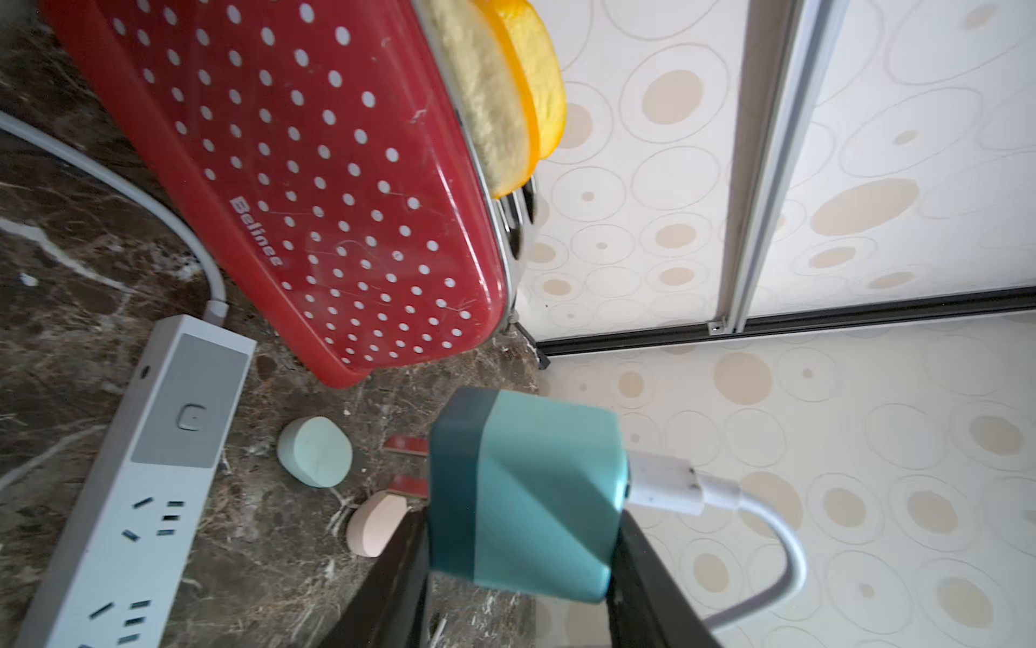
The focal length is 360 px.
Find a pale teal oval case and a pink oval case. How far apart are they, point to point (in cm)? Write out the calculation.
Pale teal oval case: at (314, 451), depth: about 27.9 cm
Pink oval case: at (375, 531), depth: about 32.5 cm
Offset across the image: about 8.7 cm
Depth offset = 32.5 - 27.9 = 4.6 cm
Distance = sqrt(offset across the image^2 + depth offset^2) = sqrt(8.7^2 + 4.6^2) = 9.8 cm
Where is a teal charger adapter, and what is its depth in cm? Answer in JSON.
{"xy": [527, 494], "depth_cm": 7.8}
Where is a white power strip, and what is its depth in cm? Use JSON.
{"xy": [139, 476], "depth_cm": 18.1}
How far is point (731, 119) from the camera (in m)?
0.393
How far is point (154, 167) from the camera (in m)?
0.212
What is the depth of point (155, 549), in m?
0.185
